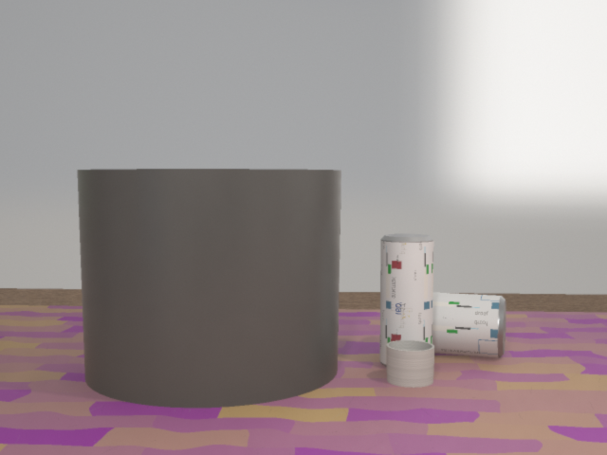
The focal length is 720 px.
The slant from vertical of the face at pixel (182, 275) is 1°.
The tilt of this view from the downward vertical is 86°.
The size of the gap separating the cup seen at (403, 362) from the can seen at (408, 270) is 7 mm.
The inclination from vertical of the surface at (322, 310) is 1°.
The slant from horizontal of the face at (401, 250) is 90°.
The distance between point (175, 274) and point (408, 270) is 236 mm.
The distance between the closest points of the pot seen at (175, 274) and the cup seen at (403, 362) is 49 mm.
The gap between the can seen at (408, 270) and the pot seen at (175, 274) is 43 mm.
